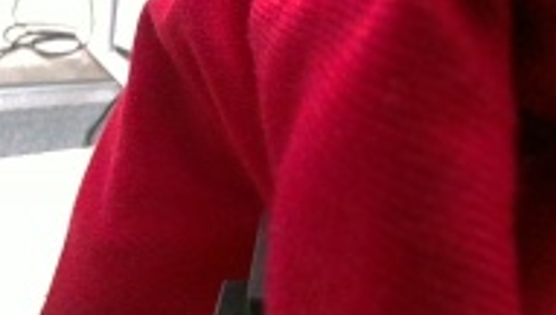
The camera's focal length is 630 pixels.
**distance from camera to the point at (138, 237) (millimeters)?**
139

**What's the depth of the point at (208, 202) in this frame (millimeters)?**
135

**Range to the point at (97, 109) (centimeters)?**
193.5

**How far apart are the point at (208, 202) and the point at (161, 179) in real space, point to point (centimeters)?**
1.1

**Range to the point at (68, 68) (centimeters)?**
207.8

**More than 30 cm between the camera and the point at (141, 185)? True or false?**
false

